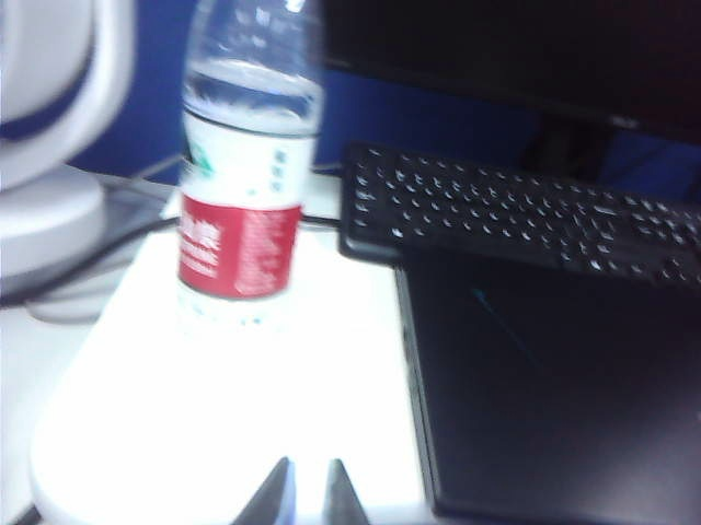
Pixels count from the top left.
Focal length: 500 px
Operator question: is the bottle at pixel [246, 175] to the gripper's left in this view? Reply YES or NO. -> YES
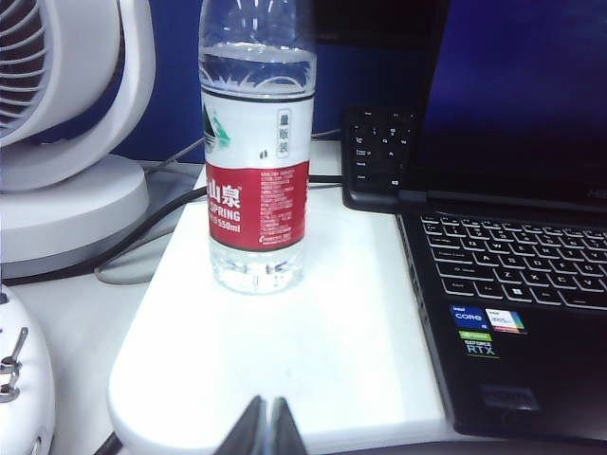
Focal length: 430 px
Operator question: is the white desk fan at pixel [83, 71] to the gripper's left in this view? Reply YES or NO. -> YES
